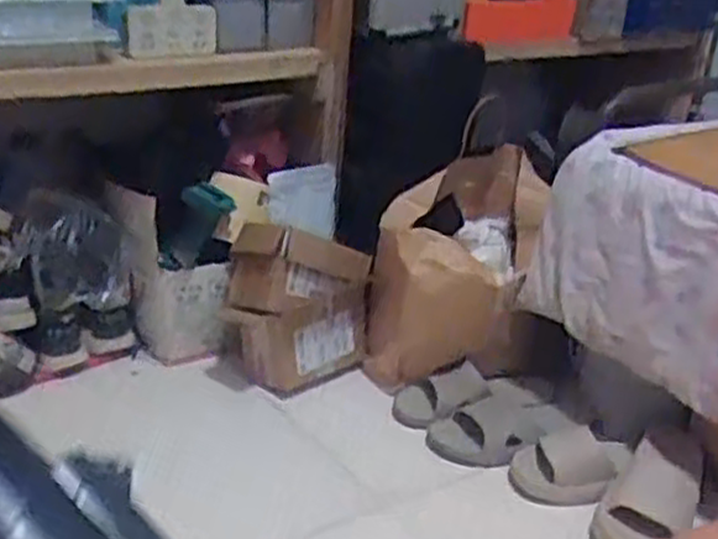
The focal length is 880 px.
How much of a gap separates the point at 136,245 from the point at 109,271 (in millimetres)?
65

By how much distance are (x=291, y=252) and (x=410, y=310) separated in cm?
21.2

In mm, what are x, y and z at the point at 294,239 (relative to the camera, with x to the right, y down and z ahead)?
(-101, -48, 1382)

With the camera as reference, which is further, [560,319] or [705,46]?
[705,46]

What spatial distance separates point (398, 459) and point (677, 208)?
1.748ft

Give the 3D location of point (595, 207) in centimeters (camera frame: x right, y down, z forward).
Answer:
(34.6, -9.1, 131.3)

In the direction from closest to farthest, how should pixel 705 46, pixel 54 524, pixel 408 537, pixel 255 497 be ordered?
pixel 54 524
pixel 408 537
pixel 255 497
pixel 705 46

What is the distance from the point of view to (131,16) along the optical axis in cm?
131.9

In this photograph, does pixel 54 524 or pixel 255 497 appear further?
pixel 255 497

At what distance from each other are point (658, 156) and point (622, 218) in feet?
0.55

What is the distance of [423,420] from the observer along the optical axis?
140.5cm

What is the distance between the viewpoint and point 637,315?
1223mm

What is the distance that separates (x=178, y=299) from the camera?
145.7 centimetres

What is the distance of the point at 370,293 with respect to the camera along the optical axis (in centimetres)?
143.6

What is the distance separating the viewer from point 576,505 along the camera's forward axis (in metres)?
1.24

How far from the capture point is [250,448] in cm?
138.6

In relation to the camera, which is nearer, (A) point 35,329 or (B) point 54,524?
(B) point 54,524

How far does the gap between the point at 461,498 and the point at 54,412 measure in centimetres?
65.9

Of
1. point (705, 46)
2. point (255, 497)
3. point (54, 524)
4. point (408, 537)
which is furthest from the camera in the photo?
point (705, 46)

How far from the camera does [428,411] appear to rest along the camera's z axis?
4.699ft

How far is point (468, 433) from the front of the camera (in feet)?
4.40

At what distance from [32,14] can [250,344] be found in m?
0.59

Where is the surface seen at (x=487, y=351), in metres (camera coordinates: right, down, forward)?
(0.208, 0.133, 1.431)
